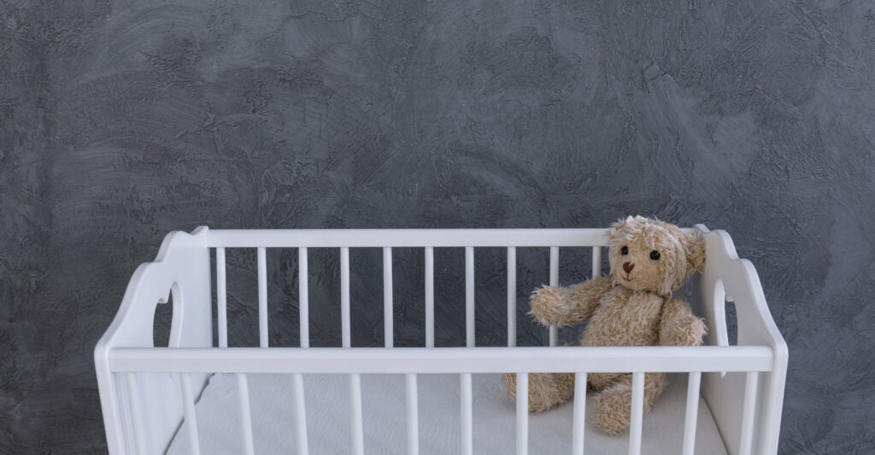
Relative to the camera, the bear's head sits at a depth of 1.8 meters.
Between the crib top rail at (435, 362) and the bear's leg at (622, 402), the nearer to the camera turns out to be the crib top rail.
From where the picture was taken, the vertical crib slat at (469, 296) is about 2.0 meters away.
Relative to the camera, the bear's arm at (568, 302) sits at a depth of 1.9 meters.
Of the pair the teddy bear and point (373, 274), the one farther out is point (373, 274).
